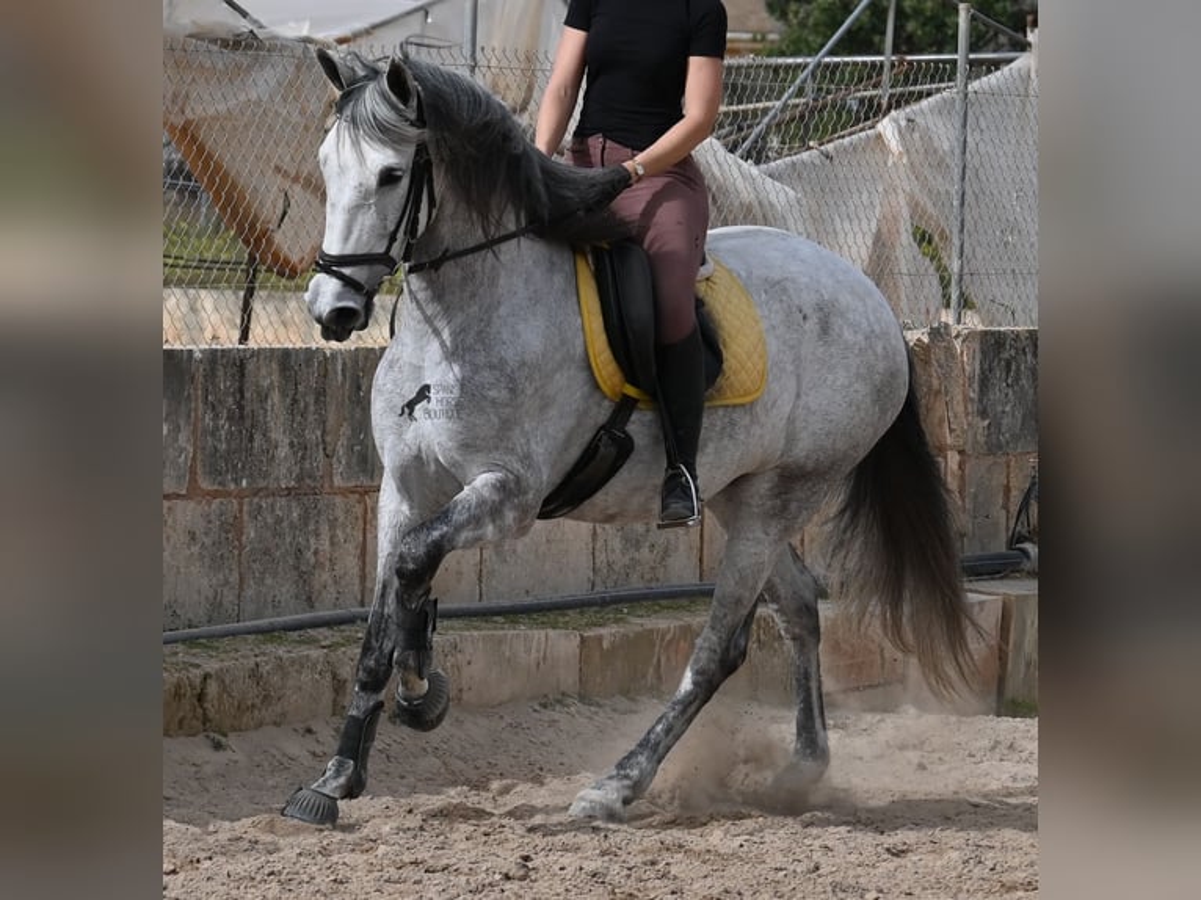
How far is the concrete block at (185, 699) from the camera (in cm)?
1185.2
